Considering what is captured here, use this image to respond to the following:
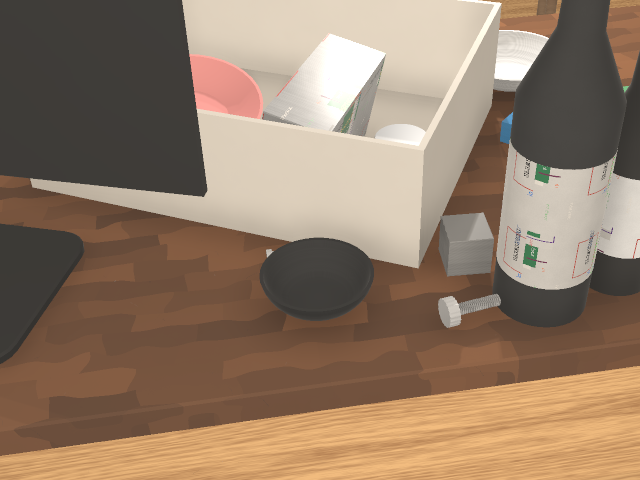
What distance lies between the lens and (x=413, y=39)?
96.5 cm

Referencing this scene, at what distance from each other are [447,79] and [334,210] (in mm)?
296

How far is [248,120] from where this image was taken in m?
0.738

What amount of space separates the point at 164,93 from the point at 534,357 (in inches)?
13.42

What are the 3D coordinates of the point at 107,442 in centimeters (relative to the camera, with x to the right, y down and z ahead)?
(-37.1, 35.4, 154.2)

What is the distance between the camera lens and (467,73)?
0.805m

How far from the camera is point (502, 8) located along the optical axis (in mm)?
2936

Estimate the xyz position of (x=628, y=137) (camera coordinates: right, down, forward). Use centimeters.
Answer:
(22.6, -7.5, 64.7)

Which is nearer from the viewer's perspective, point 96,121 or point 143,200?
point 96,121

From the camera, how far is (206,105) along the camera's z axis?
0.920 meters

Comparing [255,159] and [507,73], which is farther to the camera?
[507,73]

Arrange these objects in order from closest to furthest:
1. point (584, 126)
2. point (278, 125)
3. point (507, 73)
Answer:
point (584, 126), point (278, 125), point (507, 73)

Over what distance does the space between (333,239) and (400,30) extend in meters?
0.321

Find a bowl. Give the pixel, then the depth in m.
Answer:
(317, 278), 0.753 m

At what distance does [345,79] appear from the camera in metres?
0.825

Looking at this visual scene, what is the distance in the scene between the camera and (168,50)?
566 mm

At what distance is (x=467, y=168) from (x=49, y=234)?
0.409 meters

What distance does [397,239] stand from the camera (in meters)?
0.755
